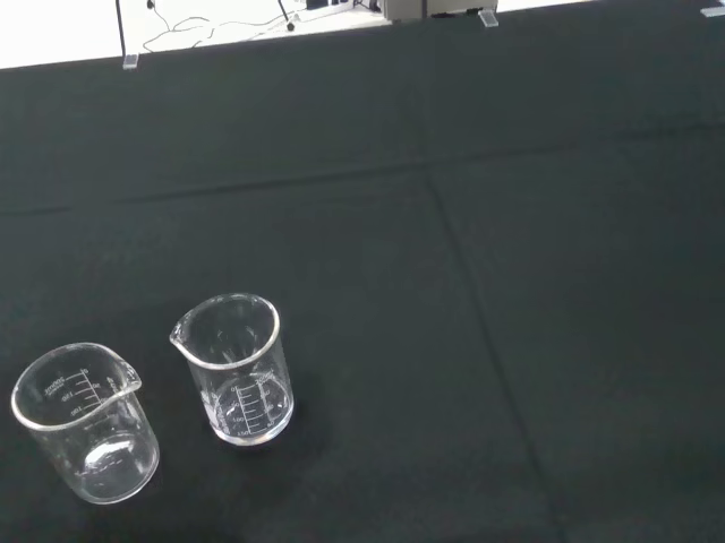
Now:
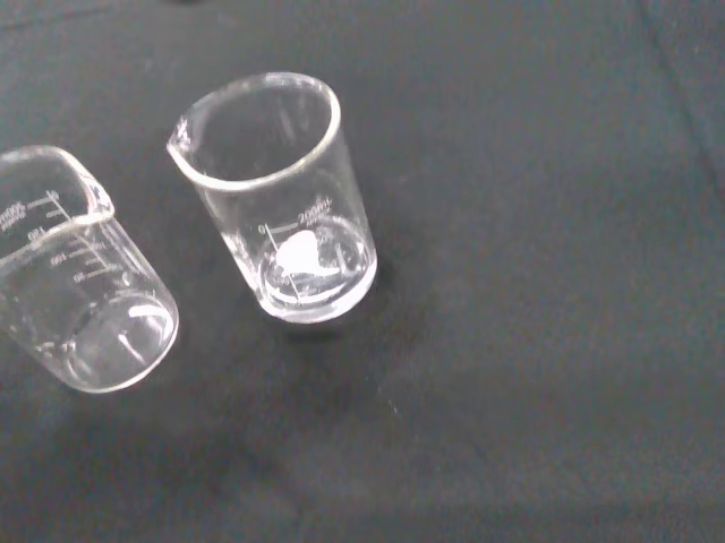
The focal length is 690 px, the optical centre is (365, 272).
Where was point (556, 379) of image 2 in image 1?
[407, 469]
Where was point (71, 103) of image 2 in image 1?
[46, 286]
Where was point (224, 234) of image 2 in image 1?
[203, 392]
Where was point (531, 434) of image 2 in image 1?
[394, 503]
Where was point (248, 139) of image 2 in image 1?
[216, 331]
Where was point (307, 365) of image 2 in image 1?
[252, 473]
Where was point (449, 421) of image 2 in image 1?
[345, 500]
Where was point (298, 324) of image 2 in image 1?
[245, 446]
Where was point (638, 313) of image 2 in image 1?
[450, 426]
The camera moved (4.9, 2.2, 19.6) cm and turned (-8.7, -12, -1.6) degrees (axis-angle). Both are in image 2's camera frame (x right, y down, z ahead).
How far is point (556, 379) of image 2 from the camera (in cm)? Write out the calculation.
Match in image 1: (407, 469)
Lens distortion: small
With the camera's turn undone = (407, 469) rotated by (8.7, 12, 1.6) degrees = (548, 367)
Disparity in y = 367 − 379 = -12 px
Pixels from centre = 367 − 272 = 95 px
Depth = (focal length × move down − pixels from centre × move ahead) ÷ disparity = (690 × 2.2 − 95 × 19.6) ÷ (-12) = (1518 − 1862) ÷ (-12) = -344 ÷ (-12) = 28.7 cm
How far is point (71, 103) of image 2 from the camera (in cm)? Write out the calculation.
Match in image 1: (46, 286)
Lens distortion: small
With the camera's turn undone = (46, 286) rotated by (8.7, 12, 1.6) degrees = (207, 177)
Disparity in x = 207 − 71 = 136 px
Pixels from centre = 207 − 365 = -158 px
Depth = (focal length × move right − pixels from centre × move ahead) ÷ disparity = (690 × 4.9 − (-158) × 19.6) ÷ 136 = (3381 − (-3096.8)) ÷ 136 = 6477.8 ÷ 136 = 47.6 cm
